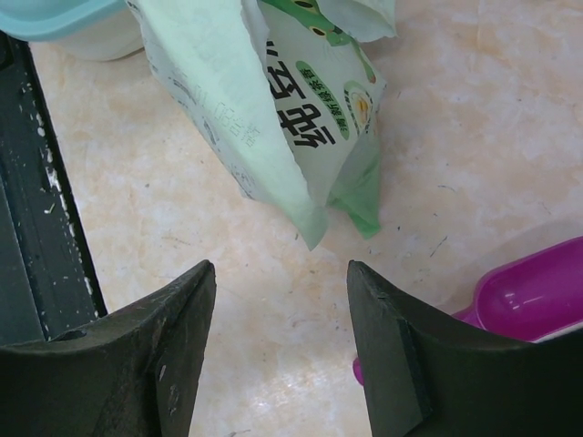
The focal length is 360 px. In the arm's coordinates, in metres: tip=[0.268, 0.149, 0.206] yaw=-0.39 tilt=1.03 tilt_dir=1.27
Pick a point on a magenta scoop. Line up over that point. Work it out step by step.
Magenta scoop: at (529, 299)
Going straight down, the gripper lands at: (311, 273)
Offset right in the picture ~ 0.181 m
Offset up in the picture ~ -0.021 m
Picture right, in the arm's axes = (cos(yaw), sin(yaw)) = (cos(-0.39), sin(-0.39)) = (0.925, -0.380)
Picture up, in the arm's axes = (-sin(yaw), cos(yaw)) = (0.380, 0.925)
Move = offset right * picture right + offset up * picture up = 0.181 * (0.925, -0.380) + (-0.021) * (0.380, 0.925) = (0.159, -0.088) m
Goal = tip + move = (0.268, 0.149) + (0.159, -0.088) = (0.427, 0.061) m
Distance to move = sqrt(0.159**2 + (-0.088)**2) = 0.182 m
Lined up to begin with (within 0.02 m)? 0.182 >= 0.02, so no
